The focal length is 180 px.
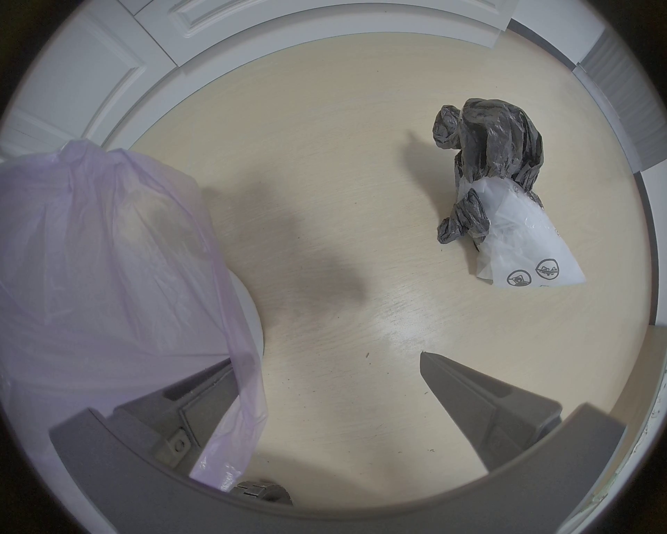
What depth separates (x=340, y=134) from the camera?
196 mm

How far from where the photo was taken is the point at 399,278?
18.0 cm

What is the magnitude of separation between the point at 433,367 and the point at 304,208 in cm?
18.5

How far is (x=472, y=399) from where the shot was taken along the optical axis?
46 mm

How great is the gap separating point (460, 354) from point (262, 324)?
0.230m

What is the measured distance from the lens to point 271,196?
0.201 meters

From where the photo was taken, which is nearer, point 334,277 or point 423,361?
point 423,361

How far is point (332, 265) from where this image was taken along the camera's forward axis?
188mm

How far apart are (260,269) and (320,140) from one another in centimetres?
17.6

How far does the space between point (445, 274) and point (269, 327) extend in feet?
0.663

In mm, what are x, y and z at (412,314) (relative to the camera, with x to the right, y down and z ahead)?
(82, 49, 176)

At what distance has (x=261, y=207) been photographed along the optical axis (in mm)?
202

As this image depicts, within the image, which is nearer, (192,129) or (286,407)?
(286,407)

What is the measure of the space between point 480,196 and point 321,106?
0.766 ft

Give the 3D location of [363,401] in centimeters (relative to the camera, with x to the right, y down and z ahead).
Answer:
(3.5, 15.2, 17.5)

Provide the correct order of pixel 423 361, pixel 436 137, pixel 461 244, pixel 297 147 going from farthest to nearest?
pixel 297 147, pixel 461 244, pixel 436 137, pixel 423 361

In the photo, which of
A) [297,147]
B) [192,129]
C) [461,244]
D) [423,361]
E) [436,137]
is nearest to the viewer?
[423,361]

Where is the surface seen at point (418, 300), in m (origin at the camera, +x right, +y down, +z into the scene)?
(0.088, 0.034, 0.176)

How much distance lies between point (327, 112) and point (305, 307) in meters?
0.255

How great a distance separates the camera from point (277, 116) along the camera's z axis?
8.21 inches

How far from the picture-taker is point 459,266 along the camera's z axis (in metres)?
0.173

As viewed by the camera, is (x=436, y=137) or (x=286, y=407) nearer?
(x=436, y=137)

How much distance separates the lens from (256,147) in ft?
0.684
